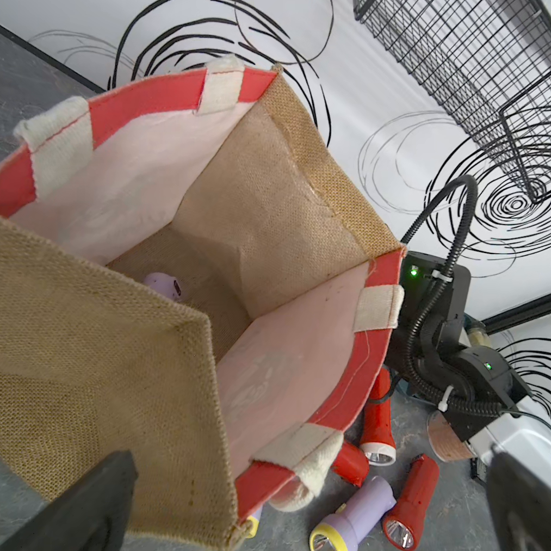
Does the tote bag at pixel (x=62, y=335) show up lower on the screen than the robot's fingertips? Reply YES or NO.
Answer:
NO.
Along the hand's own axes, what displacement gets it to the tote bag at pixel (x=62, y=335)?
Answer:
Left by 12.6 centimeters, then down by 2.9 centimeters, then forward by 8.7 centimeters.
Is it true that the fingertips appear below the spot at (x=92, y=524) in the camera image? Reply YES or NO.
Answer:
NO.
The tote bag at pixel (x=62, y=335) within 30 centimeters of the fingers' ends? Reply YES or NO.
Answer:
YES.
